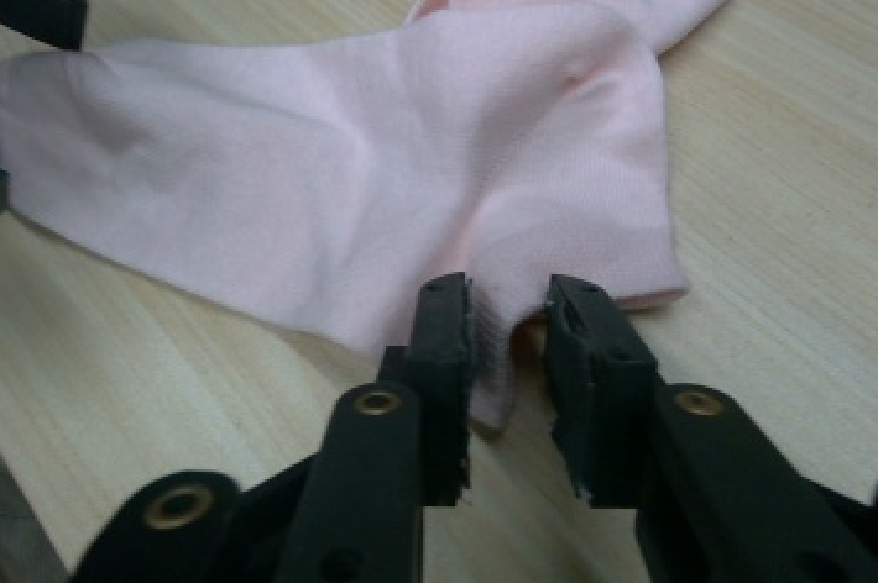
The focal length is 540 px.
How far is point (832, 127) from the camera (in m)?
0.127
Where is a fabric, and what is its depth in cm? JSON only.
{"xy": [298, 176], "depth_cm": 12.9}
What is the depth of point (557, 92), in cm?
12.5
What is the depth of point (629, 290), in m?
0.097
